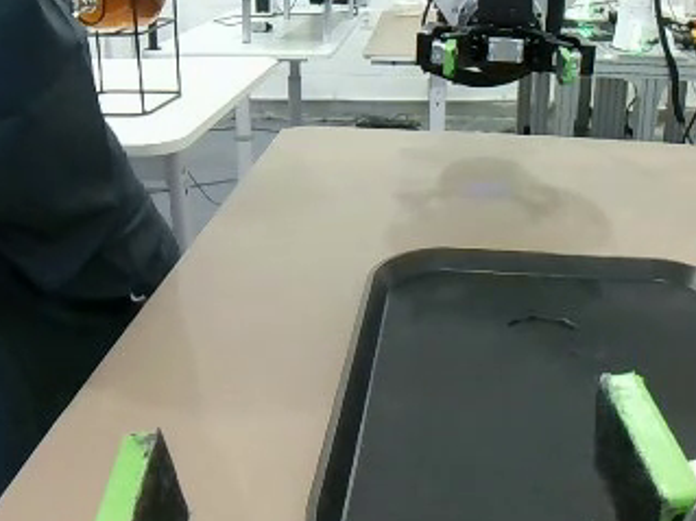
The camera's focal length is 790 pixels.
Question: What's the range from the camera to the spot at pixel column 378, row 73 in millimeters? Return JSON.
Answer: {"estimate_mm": 3943}

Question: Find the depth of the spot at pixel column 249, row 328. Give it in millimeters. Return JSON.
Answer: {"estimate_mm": 511}

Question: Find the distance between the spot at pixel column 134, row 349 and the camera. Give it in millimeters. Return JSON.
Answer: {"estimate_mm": 484}

